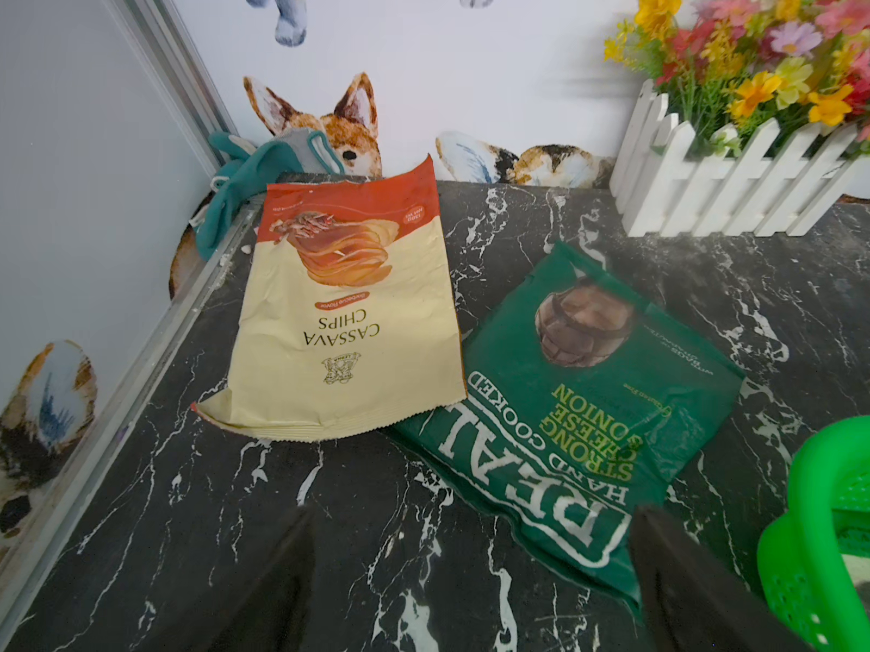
Find a dark green REAL bag and give the pixel.
577,395
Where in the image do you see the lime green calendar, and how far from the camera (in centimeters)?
Not in view.
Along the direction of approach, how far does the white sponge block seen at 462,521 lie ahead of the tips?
Not in view.
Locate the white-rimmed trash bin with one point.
Not in view.
